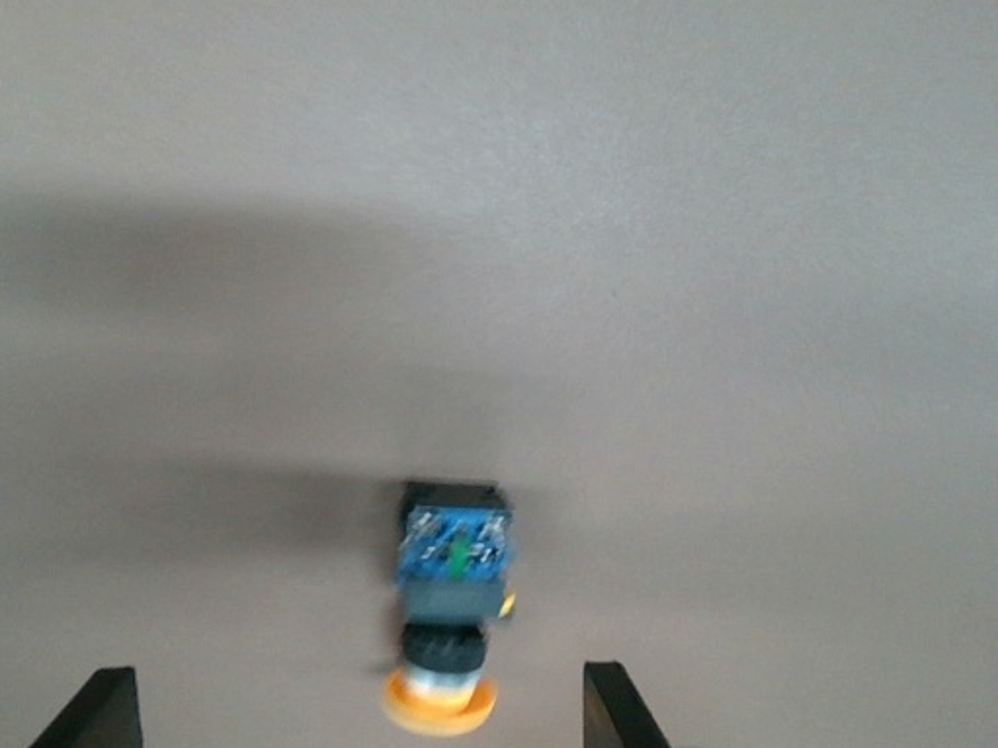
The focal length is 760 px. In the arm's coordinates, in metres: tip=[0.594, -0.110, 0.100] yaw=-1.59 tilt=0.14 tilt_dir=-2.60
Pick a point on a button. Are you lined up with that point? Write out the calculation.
Button: at (446, 618)
Where the gripper would land: (354, 507)
Gap right in the image: about 0.029 m
Gap up in the image: about -0.028 m
Image right, in the arm's axes = (cos(yaw), sin(yaw)) = (cos(-1.59), sin(-1.59)) = (-0.019, -1.000)
Image up, in the arm's axes = (-sin(yaw), cos(yaw)) = (1.000, -0.019)
Move = gap right * image right + gap up * image up = 0.029 * (-0.019, -1.000) + (-0.028) * (1.000, -0.019) = (-0.029, -0.028) m
New position = tip + move = (0.594, -0.110) + (-0.029, -0.028) = (0.565, -0.138) m
Length of the move = sqrt((-0.029)^2 + (-0.028)^2) = 0.040 m
Lined up (within 0.02 m)? 0.040 >= 0.02, so no
